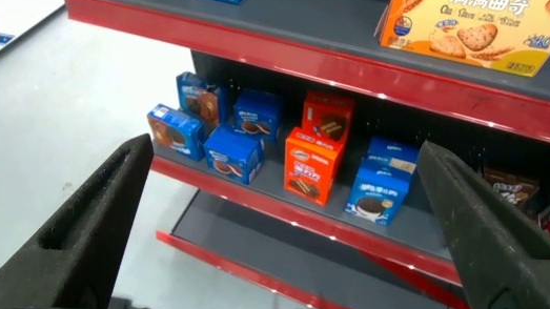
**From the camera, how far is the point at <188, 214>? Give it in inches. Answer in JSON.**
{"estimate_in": 48.4}

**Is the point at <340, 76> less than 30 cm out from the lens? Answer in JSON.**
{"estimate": false}

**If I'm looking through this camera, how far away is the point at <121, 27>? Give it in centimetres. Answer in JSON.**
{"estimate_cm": 55.4}

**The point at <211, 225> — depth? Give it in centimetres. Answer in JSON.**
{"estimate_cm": 120.6}

